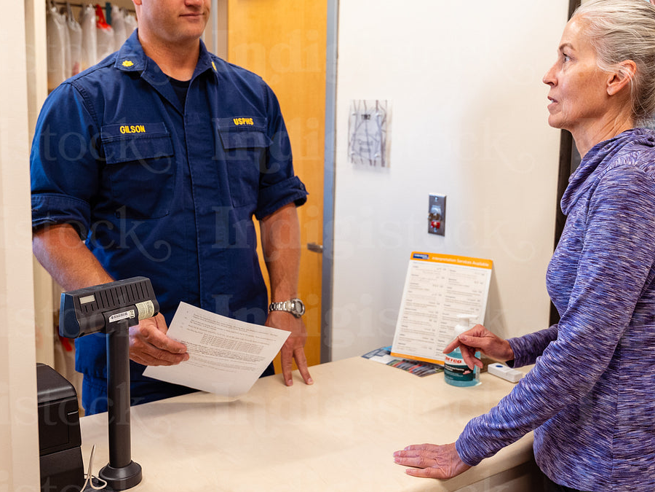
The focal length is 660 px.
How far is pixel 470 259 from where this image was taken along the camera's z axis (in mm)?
1821

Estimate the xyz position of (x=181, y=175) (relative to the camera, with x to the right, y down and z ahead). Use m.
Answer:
(-0.36, -0.18, 1.67)

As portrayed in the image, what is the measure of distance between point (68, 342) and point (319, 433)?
2.14 meters

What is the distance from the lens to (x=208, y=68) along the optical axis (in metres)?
1.73

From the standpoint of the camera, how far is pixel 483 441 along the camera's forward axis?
1133 millimetres

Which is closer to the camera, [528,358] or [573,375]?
[573,375]

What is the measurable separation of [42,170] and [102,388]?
21.0 inches

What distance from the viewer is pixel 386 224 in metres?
2.18

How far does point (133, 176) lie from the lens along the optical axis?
161 cm

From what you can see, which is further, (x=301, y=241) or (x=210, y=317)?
(x=301, y=241)

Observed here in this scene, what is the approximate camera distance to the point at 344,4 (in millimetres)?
2262

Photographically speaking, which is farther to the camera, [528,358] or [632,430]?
[528,358]

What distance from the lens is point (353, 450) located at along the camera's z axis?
1286mm

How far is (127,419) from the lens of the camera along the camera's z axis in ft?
3.85

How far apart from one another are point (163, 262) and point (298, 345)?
39 cm

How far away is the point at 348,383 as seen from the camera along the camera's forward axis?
64.3 inches

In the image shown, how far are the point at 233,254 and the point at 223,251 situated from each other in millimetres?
30

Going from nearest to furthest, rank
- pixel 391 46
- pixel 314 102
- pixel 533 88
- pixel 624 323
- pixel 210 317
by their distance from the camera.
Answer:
pixel 624 323
pixel 210 317
pixel 533 88
pixel 391 46
pixel 314 102

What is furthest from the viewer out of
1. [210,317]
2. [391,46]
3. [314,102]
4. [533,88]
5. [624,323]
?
[314,102]

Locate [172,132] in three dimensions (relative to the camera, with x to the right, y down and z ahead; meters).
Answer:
(-0.38, -0.29, 1.67)

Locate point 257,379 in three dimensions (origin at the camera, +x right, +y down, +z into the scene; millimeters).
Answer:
(-159, 308, 1585)

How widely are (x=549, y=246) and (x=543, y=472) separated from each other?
0.60 m

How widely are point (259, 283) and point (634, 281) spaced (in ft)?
3.56
